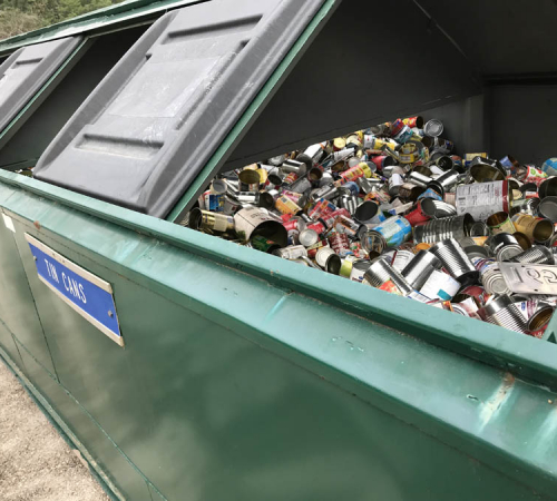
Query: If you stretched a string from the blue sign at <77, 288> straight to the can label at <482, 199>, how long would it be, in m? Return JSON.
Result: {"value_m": 1.31}
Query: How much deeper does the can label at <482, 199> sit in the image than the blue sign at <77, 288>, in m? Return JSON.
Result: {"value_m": 0.64}
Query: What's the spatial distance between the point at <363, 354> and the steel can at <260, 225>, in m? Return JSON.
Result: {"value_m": 1.08}
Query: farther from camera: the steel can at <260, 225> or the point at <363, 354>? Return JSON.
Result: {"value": "steel can at <260, 225>"}
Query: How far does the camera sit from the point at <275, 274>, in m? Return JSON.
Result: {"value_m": 1.34}
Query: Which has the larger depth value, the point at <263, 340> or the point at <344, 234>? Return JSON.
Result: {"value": "point at <344, 234>"}
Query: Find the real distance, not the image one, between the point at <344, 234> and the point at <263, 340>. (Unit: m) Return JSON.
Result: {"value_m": 1.16}
